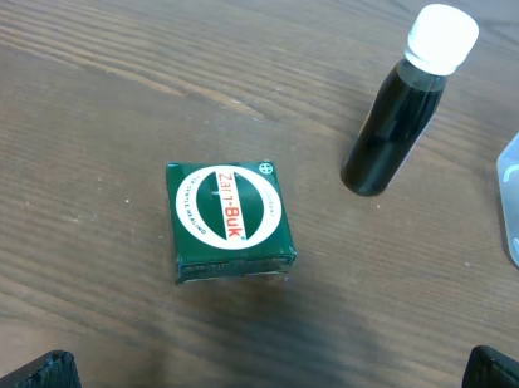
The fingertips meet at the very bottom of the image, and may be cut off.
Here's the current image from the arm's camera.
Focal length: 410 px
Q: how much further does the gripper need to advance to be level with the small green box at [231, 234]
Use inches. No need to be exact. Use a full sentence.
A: In the pointing direction, the distance still to close between the jaws and the small green box at [231, 234] is 4 inches.
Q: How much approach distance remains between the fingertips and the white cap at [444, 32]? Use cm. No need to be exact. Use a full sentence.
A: The axial distance from the jaws to the white cap at [444, 32] is 14 centimetres.
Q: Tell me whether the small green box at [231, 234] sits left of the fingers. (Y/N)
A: Y
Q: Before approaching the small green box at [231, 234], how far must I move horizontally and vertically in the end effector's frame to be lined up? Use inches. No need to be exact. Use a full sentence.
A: The in-plane displacement from the gripper axis to the small green box at [231, 234] amounts to 1 inch left and 1 inch down.
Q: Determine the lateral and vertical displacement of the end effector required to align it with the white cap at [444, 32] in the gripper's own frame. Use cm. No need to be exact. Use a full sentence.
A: To center the white cap at [444, 32] on the tool axis, the gripper moves 9 centimetres right and 7 centimetres up.
